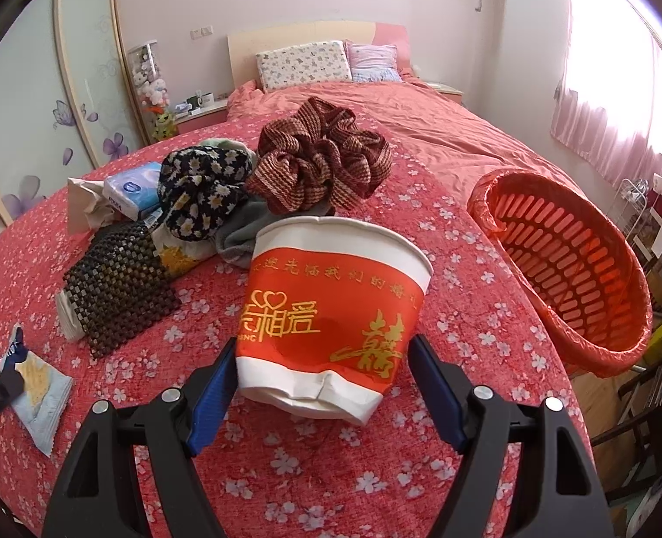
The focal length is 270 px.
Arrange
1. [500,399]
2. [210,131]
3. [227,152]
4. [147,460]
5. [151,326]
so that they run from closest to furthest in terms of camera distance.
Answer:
[500,399], [147,460], [151,326], [227,152], [210,131]

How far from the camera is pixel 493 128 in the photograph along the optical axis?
1124 millimetres

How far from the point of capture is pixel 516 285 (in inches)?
5.97

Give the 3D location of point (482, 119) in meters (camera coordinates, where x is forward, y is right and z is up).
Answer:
(1.224, 0.898, 0.886)

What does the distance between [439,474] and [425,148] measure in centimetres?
99.6

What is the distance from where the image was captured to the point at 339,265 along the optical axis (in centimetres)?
10.3

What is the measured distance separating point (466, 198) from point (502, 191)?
379 mm

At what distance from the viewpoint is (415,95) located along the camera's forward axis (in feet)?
4.72

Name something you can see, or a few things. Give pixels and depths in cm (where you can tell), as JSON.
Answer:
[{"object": "tissue pack", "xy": [131, 188], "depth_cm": 17.1}, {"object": "dark beaded mat", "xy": [116, 288], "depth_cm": 13.7}, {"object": "brown plaid cloth", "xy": [325, 162], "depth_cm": 14.2}, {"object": "daisy-print cloth", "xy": [203, 192], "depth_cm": 14.6}, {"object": "orange trash basket", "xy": [564, 266]}]

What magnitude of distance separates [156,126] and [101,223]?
208.2 centimetres

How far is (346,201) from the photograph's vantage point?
0.473ft

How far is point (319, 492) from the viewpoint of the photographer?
8.4 centimetres

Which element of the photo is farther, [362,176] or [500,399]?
[362,176]

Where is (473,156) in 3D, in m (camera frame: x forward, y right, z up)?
(0.839, 0.532, 0.422)

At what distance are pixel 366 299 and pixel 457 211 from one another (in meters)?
0.15

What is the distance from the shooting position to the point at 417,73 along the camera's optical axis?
196.3 cm

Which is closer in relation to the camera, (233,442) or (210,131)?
(233,442)

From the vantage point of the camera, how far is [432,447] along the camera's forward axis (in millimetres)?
95
